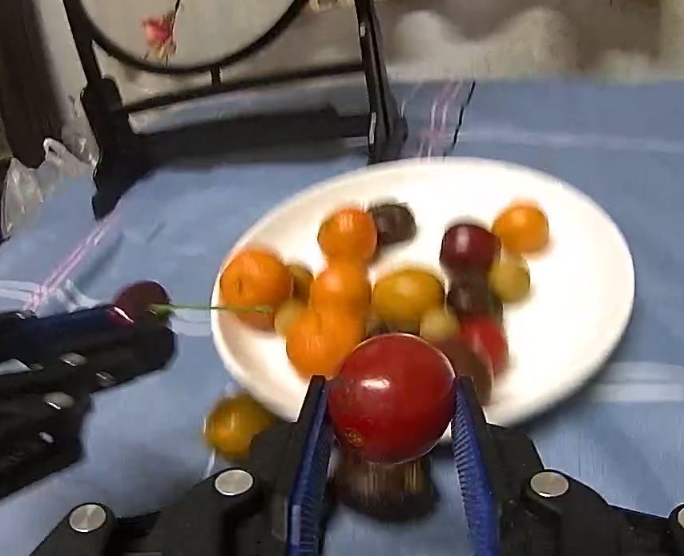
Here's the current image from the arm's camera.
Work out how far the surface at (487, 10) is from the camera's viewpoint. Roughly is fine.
That's 95cm.
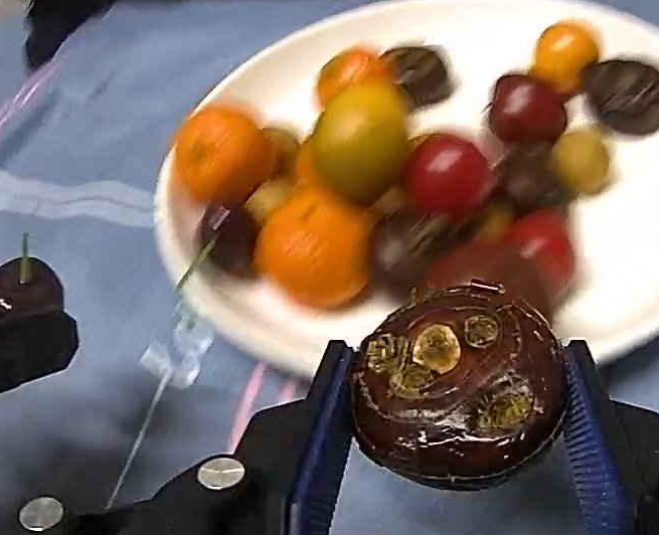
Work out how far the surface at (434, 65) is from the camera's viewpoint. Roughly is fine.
That's 30cm.
